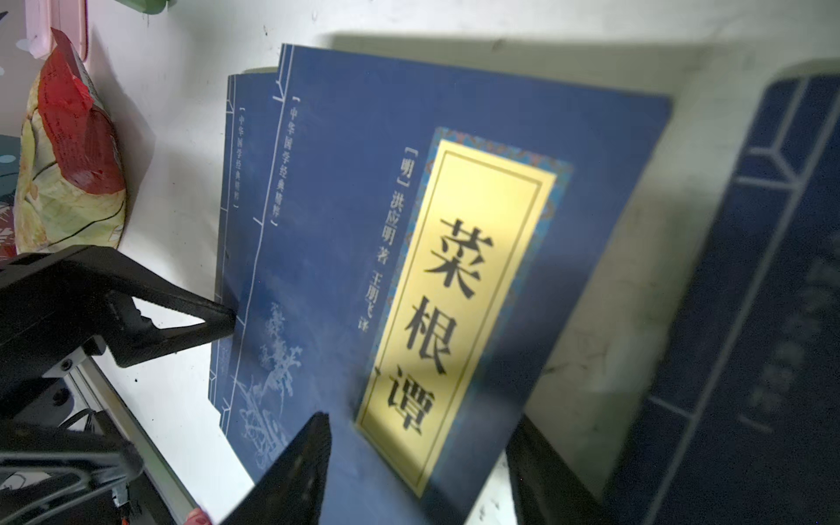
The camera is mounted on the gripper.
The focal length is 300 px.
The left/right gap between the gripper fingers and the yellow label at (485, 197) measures 2 cm right.
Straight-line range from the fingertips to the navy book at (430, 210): 6 cm.
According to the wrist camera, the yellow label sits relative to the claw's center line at 7 cm up.
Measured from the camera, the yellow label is 7 cm away.
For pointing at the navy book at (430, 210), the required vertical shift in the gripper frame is up.
